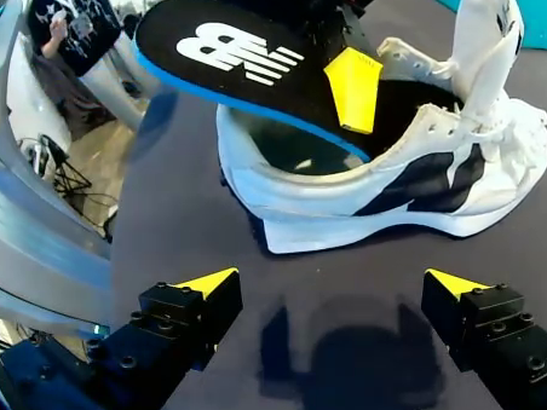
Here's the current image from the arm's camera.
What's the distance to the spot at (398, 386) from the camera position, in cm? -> 13.5 cm
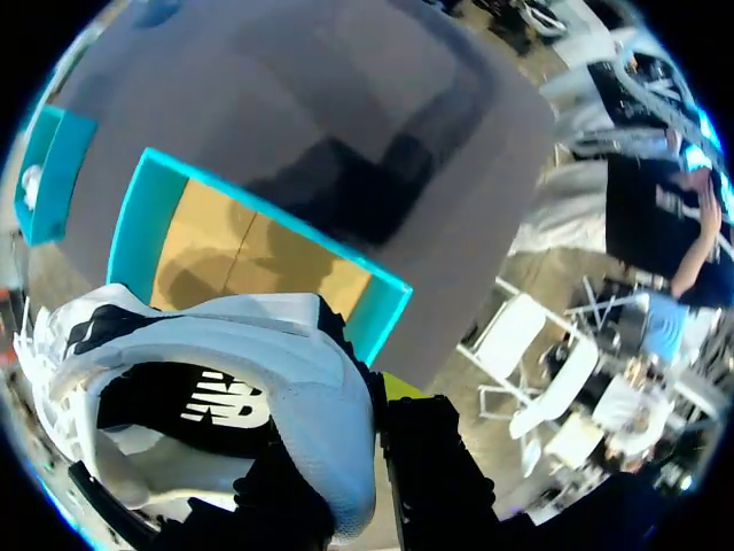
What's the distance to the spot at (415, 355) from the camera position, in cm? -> 45.9 cm
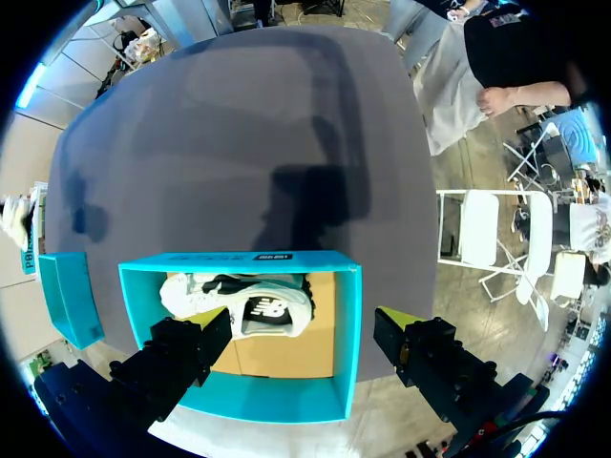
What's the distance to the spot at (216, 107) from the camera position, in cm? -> 35.5 cm
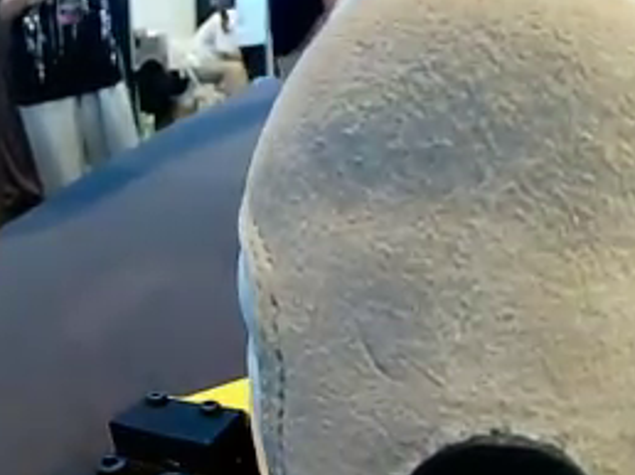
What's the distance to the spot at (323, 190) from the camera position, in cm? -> 6.6 cm
